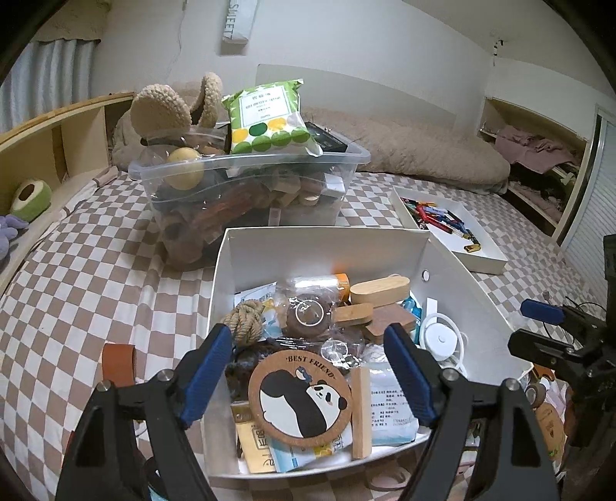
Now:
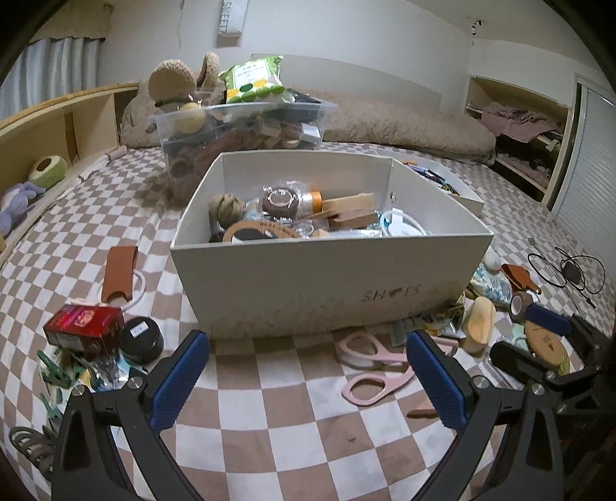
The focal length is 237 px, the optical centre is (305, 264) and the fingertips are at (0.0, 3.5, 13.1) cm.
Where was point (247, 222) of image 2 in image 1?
[272, 355]
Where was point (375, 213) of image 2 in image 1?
[413, 317]
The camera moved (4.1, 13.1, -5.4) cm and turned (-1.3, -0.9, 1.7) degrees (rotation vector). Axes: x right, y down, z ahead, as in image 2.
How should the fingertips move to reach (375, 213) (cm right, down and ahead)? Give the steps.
Same point in image 1: (413, 317)
Lens distortion: too large to triangulate
Estimated depth: about 31.8 cm
Right of the camera: about 9.9 cm
Down from the camera: about -7.2 cm
Offset = (right, down, depth) - fingertips = (9.9, -7.2, 31.8) - (0.0, 3.5, 13.1) = (9.9, -10.7, 18.7) cm
Would closing now pinch that exact spot? no
